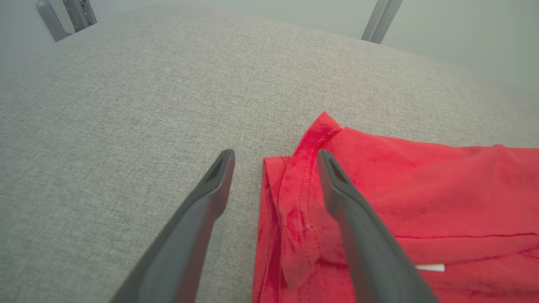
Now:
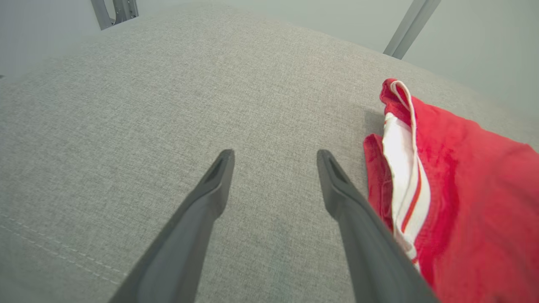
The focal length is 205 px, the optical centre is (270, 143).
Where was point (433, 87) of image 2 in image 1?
[418, 73]
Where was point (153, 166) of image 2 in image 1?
[75, 231]
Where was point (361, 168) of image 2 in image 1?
hidden
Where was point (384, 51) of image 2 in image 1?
[362, 36]
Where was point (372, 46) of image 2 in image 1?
[350, 32]
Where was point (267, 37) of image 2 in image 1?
[226, 37]
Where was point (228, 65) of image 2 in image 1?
[176, 78]
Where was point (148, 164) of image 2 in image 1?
[69, 230]
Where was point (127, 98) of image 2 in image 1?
[47, 140]
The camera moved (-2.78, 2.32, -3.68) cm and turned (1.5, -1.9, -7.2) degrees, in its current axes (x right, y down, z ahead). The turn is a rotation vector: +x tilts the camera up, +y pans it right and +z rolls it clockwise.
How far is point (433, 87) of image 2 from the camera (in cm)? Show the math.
Same point in image 1: (418, 73)
Lens distortion: small
Without the rotation = (418, 73) rotated by (-1.5, 1.9, 7.2) degrees = (435, 97)
Shift in y = 97 - 87 = 10 px
Pixels from centre = 97 - 143 = -46 px
Depth = (focal length * move down - pixels from centre * move ahead) / shift = (205 * 2.32 - (-46) * (-3.68)) / 10 = (475.6 - 169.28) / 10 = 306.32 / 10 = 30.6 cm
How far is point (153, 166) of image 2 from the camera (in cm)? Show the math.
Same point in image 1: (75, 231)
Lens distortion: too large to triangulate
Depth by eye ≈ 15.3 cm
